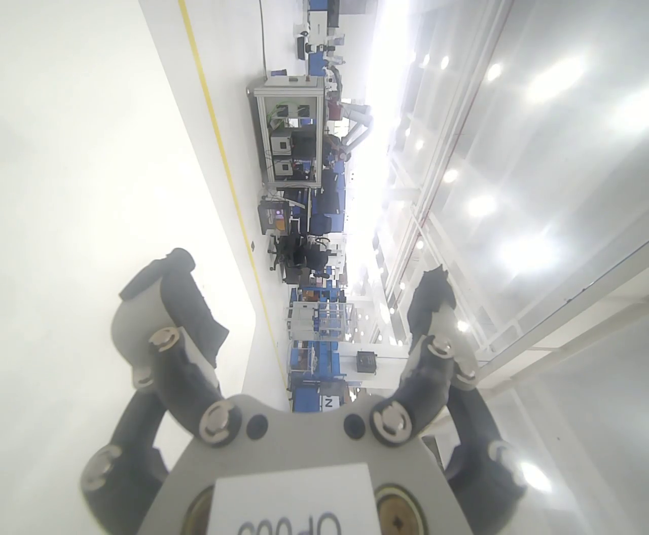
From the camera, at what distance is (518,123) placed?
3.526 metres

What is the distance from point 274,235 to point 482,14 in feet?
17.430

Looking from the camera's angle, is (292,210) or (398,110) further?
(398,110)

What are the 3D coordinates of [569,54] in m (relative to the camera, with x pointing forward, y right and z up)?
(2.843, 3.241, 2.658)

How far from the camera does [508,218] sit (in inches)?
151.60

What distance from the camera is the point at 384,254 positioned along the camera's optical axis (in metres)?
7.157

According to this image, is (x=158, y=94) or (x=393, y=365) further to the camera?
(x=393, y=365)

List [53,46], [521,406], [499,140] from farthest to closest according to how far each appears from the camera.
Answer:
1. [521,406]
2. [499,140]
3. [53,46]

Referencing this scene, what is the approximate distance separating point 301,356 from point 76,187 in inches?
258.52

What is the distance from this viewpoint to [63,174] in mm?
235

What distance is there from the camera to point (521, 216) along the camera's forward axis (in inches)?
143.17

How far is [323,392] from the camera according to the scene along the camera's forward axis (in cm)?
597.2

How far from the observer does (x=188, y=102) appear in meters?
1.578

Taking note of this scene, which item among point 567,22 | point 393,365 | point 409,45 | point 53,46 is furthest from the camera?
point 393,365

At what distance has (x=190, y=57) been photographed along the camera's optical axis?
1.588 meters

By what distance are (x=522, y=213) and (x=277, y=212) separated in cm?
389.0

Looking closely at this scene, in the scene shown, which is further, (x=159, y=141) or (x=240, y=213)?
(x=240, y=213)

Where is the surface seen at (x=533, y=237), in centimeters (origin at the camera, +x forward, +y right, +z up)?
(349.3, 342.8, 44.0)

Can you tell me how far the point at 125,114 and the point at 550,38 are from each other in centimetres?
524.9

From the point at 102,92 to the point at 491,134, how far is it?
5.493 meters

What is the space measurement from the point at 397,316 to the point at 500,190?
179.26 inches

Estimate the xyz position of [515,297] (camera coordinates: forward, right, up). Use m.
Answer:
(3.977, 3.581, -0.552)

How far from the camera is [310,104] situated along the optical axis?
9.525 ft
